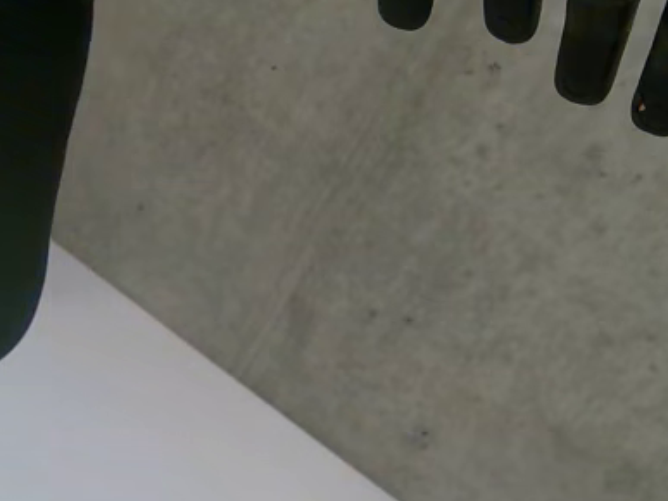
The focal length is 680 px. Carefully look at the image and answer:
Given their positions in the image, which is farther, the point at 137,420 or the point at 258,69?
the point at 258,69

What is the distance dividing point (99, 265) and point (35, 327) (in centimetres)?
17.1

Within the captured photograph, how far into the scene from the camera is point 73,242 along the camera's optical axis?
2.827ft

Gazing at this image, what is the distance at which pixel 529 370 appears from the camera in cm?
65.6

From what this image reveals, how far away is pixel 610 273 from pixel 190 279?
460 millimetres

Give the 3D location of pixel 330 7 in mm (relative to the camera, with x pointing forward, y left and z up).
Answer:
(735, 3, 257)

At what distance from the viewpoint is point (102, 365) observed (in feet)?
2.217

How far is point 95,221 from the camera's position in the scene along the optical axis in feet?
2.789

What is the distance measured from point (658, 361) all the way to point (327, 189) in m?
0.374

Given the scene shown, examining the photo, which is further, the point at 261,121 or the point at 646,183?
the point at 261,121

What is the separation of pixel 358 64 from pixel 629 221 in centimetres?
31.8

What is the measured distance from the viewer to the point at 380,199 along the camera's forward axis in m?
0.714

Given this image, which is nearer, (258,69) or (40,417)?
(40,417)

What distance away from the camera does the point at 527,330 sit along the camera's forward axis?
65.7 centimetres

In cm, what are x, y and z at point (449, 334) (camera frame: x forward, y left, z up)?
(68.7, -11.8, -8.6)

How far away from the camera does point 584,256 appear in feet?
2.093

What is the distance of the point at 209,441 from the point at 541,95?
45.8 cm

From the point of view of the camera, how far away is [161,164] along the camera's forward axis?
0.814m

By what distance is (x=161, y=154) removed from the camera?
814 mm

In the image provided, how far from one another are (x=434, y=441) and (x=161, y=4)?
1.907ft

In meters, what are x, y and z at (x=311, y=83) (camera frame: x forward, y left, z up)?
(0.743, 0.023, 0.178)
